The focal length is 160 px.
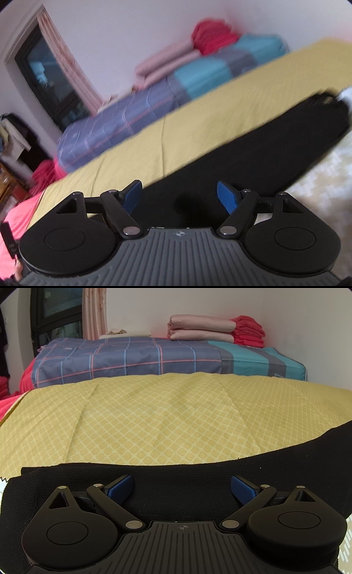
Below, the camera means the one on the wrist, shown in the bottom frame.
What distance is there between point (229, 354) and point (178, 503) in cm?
84.5

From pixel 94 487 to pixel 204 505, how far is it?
0.088m

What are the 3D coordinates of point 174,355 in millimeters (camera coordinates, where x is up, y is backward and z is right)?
(383, -704, -23)

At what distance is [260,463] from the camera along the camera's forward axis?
172 millimetres

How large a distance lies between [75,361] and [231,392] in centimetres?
73.3

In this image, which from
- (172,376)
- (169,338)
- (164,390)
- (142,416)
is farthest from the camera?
(169,338)

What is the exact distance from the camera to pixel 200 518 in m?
0.119

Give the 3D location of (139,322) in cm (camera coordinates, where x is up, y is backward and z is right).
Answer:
(92.6, -105.7, -32.4)

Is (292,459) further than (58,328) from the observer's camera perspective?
No

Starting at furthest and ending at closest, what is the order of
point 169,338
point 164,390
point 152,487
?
point 169,338 > point 164,390 > point 152,487

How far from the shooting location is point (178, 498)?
0.132 meters

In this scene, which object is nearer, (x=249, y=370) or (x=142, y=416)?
(x=142, y=416)

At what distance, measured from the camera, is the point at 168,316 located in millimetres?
1062

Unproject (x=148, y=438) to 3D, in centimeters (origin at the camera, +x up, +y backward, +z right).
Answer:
(-0.2, -19.9, -3.8)

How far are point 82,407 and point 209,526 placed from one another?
0.248 metres

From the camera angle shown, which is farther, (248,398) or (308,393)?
(308,393)

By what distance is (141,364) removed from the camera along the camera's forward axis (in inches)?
26.86

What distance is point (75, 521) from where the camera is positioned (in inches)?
2.13

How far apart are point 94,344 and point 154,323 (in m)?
0.548

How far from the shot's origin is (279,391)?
0.321 metres

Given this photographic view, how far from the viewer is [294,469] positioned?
158 millimetres

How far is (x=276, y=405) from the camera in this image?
0.903 feet

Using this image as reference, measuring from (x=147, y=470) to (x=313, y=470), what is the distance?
20.1cm
